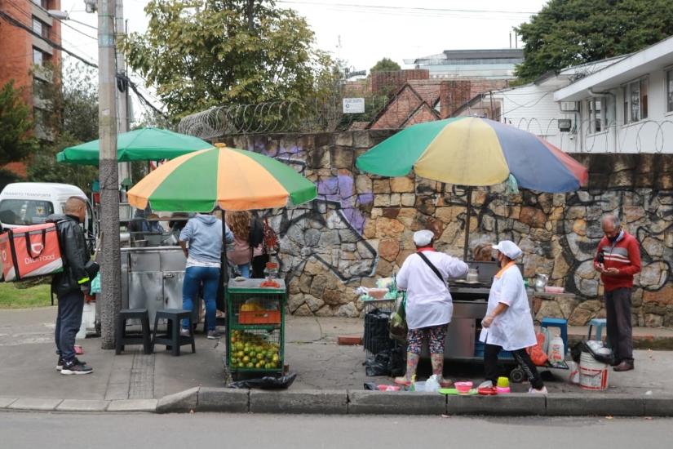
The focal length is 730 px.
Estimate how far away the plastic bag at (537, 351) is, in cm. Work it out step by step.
Edge pixels: (538, 333), (542, 365)
True span ≈ 32.7 cm
Span in the image = sqrt((542 - 538)^2 + (365 - 333)^2) = 32 px
Depth = focal length * true span / span in the image = 730 * 32.7 / 32 = 746.0 cm
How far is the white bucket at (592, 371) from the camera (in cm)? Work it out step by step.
Edge pixels: (590, 354), (590, 389)
True span ≈ 35.8 cm
Span in the image = 389 - 354 = 35 px
Depth = focal length * true span / span in the image = 730 * 35.8 / 35 = 746.7 cm
